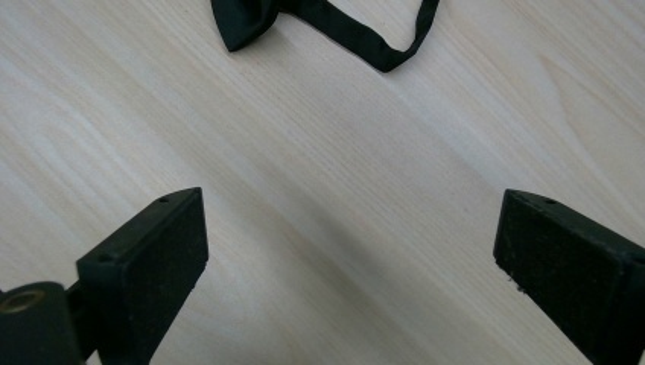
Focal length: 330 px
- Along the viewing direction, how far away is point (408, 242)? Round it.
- around 16 centimetres
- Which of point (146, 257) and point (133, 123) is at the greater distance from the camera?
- point (133, 123)
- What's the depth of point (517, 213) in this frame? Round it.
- around 9 centimetres
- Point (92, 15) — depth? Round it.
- around 16 centimetres
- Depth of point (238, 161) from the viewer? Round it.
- around 16 centimetres
